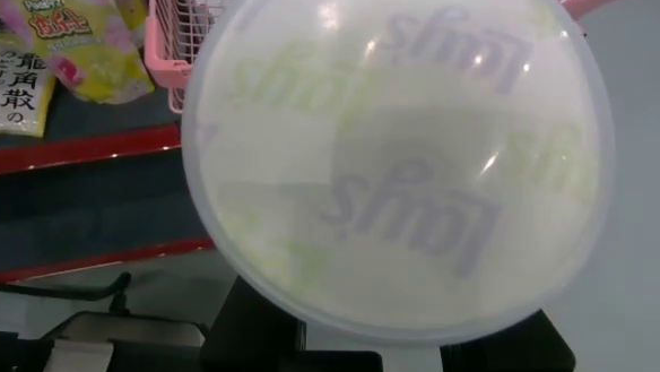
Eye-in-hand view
the depth at the cart seen at (x=172, y=44), in cm? 45.2 cm
Estimate the real-world distance between the spot at pixel (x=74, y=78) and the cart seen at (x=172, y=44). I need it in cm. 22.7 cm
What distance is the spot at pixel (x=105, y=305) from the camera at, in cm? 95.5 cm
